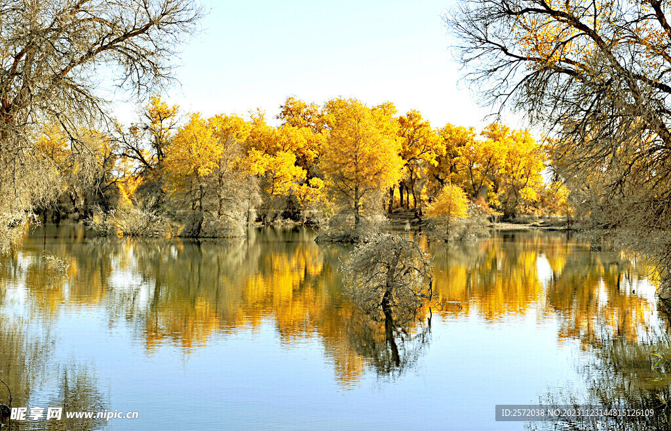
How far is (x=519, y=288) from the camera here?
63.4 ft

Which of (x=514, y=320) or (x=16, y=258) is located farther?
(x=16, y=258)

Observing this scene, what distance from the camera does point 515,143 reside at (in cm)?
5781

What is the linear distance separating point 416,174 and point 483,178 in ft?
20.2

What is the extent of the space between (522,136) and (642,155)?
50302 millimetres

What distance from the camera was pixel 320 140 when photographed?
56156mm

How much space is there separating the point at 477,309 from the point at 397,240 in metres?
3.16

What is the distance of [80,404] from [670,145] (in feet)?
31.3

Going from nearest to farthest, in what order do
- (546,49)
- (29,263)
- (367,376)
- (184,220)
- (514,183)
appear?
1. (367,376)
2. (546,49)
3. (29,263)
4. (184,220)
5. (514,183)

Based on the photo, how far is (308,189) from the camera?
51.7 meters

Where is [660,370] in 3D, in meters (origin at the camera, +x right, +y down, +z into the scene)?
(5.18, 2.47, 10.01)

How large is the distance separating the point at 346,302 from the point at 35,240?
24.1 metres

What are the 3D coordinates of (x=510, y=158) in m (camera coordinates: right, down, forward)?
(15.86, -5.16, 56.91)

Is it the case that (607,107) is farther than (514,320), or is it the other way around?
(514,320)

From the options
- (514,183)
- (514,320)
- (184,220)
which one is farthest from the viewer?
(514,183)

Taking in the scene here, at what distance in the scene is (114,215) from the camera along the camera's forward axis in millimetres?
38000

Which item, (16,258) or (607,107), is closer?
(607,107)

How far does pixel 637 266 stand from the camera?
23.2 m

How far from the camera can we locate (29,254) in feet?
86.7

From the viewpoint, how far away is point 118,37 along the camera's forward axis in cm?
1023

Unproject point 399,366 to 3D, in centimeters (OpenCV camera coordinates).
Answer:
(106, 251, 1045)

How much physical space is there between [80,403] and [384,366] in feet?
15.4

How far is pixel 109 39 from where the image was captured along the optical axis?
33.3ft
